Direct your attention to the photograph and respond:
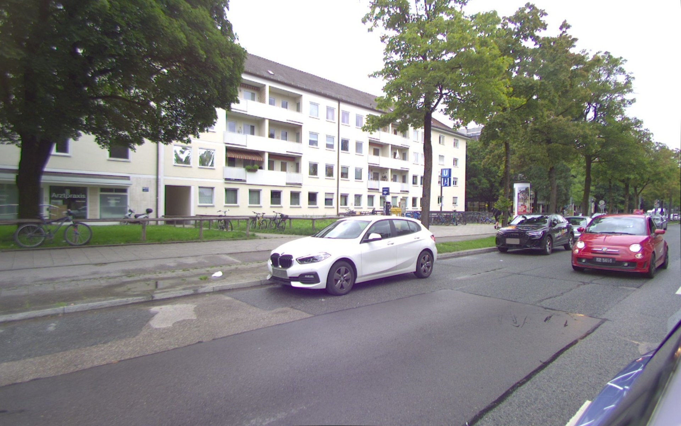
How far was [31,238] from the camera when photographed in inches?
399

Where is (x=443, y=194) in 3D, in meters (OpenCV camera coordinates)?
(15.91, -2.05, 52.15)

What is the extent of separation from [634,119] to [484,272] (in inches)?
882

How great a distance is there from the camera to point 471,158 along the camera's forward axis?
197 feet

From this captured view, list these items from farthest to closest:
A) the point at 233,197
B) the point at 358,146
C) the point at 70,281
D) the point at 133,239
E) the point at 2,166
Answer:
the point at 358,146
the point at 233,197
the point at 2,166
the point at 133,239
the point at 70,281

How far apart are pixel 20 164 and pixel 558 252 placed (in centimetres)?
1884

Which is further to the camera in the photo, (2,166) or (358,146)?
(358,146)

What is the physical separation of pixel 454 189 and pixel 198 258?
5011cm

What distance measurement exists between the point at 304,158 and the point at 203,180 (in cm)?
1038

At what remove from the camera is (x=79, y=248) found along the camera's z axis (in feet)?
33.9

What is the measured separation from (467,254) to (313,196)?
29.0 metres

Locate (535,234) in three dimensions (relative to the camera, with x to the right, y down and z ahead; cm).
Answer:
(728, 90, 1281)

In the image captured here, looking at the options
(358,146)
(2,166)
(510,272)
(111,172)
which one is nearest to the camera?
(510,272)

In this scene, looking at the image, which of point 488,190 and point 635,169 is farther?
point 488,190

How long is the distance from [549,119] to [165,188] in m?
30.3

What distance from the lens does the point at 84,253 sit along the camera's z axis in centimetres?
968

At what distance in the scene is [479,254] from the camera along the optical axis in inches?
500

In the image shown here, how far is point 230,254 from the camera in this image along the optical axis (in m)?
10.4

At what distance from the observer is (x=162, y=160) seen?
26092 mm

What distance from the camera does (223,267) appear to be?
8.71 meters

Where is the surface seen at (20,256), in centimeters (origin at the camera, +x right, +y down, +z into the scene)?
(-802, 115, 894)

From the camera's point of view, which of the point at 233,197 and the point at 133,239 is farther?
the point at 233,197

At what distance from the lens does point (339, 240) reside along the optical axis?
6831 millimetres
